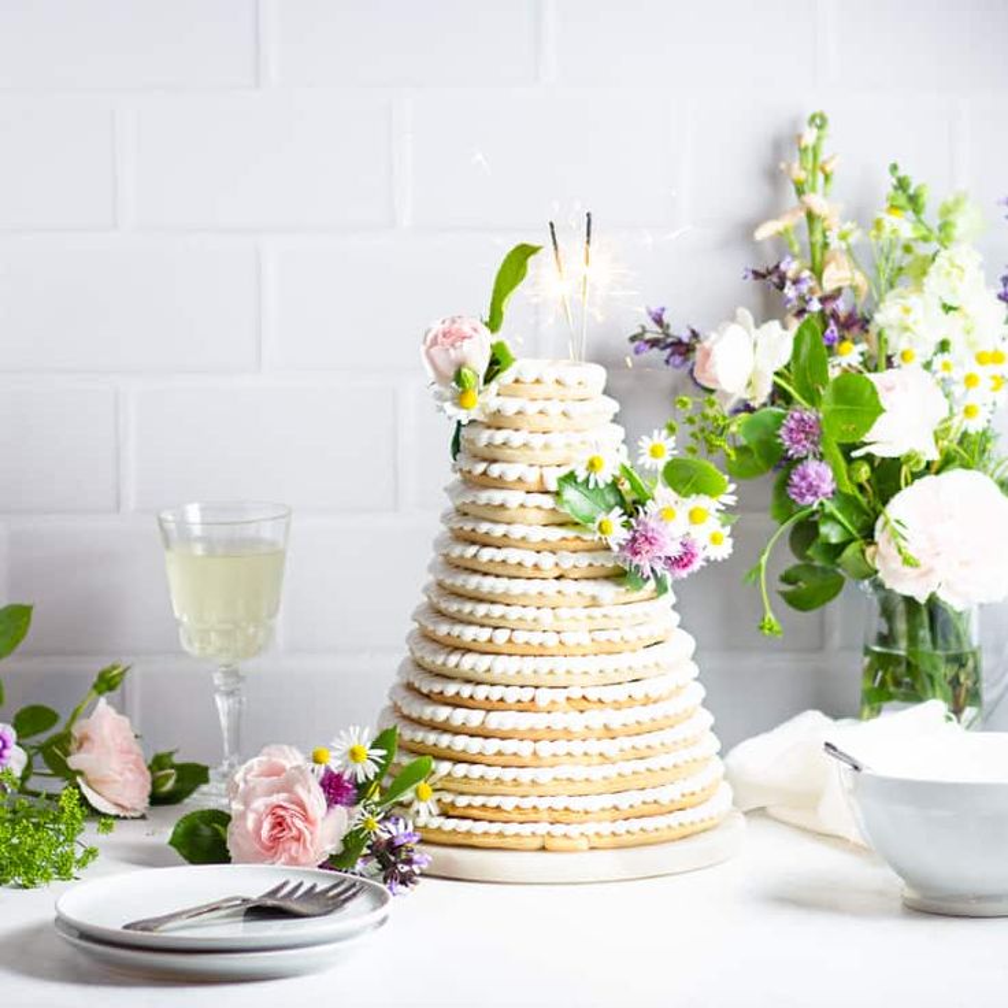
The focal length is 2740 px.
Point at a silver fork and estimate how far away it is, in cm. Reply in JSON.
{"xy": [269, 900], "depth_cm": 148.7}
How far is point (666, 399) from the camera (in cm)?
196.9
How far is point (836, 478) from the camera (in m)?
1.808
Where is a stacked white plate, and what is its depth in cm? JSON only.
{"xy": [218, 933], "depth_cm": 147.0}
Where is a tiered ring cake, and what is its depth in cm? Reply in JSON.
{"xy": [551, 652], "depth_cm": 162.1}
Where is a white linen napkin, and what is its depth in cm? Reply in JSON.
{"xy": [812, 774], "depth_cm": 176.2}
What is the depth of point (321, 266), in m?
1.955
